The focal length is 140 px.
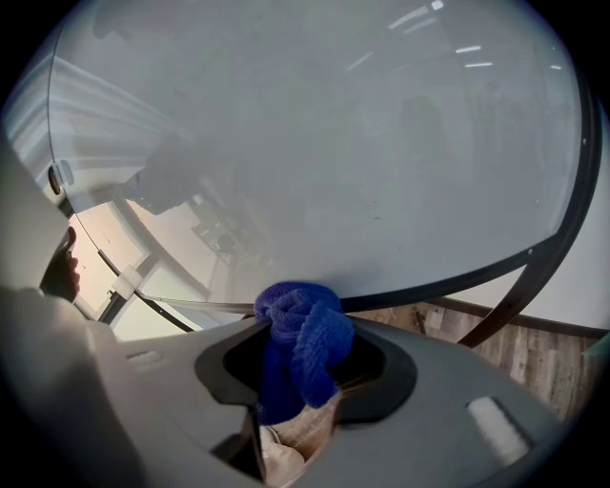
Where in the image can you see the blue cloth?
(306, 334)

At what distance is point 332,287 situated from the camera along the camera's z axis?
0.104 m

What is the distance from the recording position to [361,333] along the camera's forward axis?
7.1 centimetres

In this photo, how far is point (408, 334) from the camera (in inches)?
2.48

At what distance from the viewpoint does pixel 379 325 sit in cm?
7.8

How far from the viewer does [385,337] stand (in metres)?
0.063

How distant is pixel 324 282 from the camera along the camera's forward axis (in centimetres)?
10.4

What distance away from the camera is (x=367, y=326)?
78 millimetres

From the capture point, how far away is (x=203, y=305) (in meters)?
0.192
